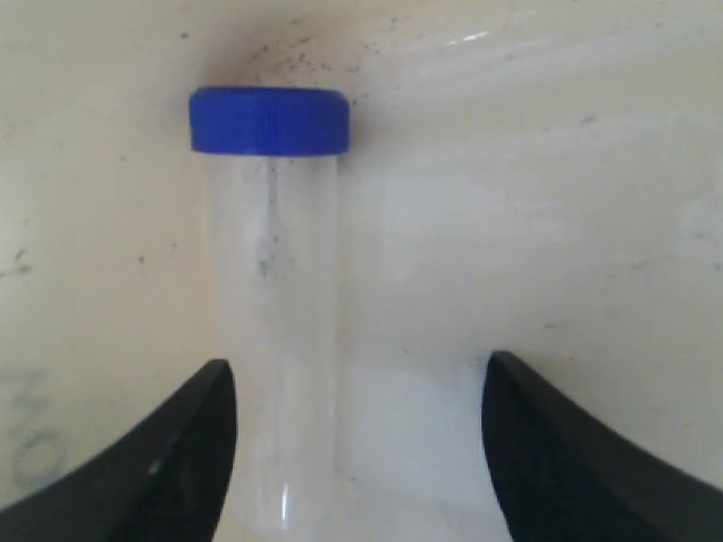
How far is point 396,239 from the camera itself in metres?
0.13

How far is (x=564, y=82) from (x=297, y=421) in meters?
0.10

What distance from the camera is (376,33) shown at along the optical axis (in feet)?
0.38

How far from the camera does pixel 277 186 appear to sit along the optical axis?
12.7 centimetres

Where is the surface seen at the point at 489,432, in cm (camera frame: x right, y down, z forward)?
(2.7, 3.4, 11.9)

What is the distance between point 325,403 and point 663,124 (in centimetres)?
9.7

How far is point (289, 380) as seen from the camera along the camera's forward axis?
5.68 inches

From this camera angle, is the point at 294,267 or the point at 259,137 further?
the point at 294,267

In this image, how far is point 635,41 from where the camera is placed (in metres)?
0.10

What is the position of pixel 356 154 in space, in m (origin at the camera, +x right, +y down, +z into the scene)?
(-0.001, -0.026, 0.125)

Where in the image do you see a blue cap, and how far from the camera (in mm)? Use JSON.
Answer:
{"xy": [270, 123], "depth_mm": 104}

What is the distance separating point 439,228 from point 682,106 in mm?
50

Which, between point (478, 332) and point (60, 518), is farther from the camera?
point (478, 332)

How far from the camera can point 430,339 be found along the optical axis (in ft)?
0.42

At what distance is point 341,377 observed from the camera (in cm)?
14.0

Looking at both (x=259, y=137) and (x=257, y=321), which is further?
(x=257, y=321)

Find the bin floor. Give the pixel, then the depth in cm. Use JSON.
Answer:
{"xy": [544, 203], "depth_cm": 11.2}

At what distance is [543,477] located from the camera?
0.09 metres
